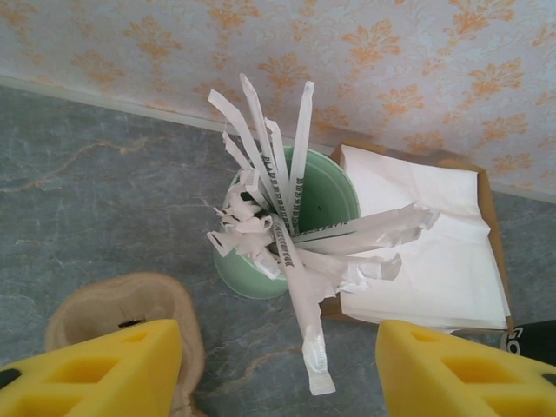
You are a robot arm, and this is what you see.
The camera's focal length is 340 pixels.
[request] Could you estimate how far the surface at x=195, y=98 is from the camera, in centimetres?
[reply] roughly 43.1 centimetres
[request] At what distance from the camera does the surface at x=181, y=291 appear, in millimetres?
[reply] roughly 276 millimetres
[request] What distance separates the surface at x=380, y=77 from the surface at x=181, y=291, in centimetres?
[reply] roughly 30.0 centimetres
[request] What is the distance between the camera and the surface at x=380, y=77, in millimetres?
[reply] roughly 372 millimetres
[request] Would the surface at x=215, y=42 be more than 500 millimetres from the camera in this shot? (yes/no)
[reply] no
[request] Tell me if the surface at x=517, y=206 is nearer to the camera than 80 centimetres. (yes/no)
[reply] yes
